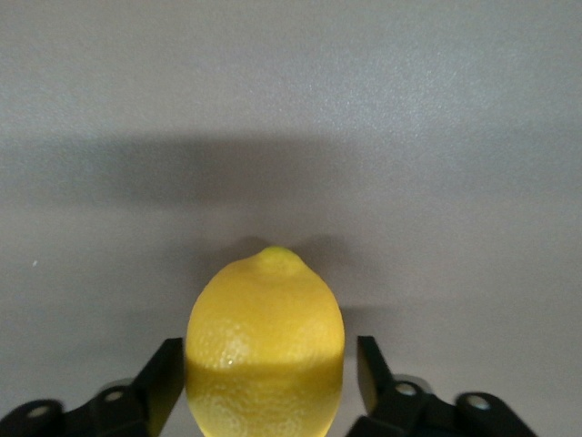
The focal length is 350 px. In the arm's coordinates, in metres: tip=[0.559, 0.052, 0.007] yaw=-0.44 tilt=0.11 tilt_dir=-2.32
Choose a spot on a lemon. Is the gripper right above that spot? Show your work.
Lemon: at (265, 339)
Where the gripper would land: (270, 348)
Offset right in the image ≈ 0.003 m
Offset up in the image ≈ 0.028 m
Image right, in the arm's axes = (cos(yaw), sin(yaw)) = (cos(-0.44), sin(-0.44)) = (0.905, -0.426)
Image up, in the arm's axes = (-sin(yaw), cos(yaw)) = (0.426, 0.905)
Move = offset right × image right + offset up × image up = 0.003 × (0.905, -0.426) + 0.028 × (0.426, 0.905) = (0.015, 0.024) m
Goal = tip + move = (0.559, 0.052) + (0.015, 0.024) = (0.574, 0.076) m
Length of the move = √(0.015² + 0.024²) = 0.028 m
Lined up (within 0.02 m)? 0.028 ≥ 0.02, so no
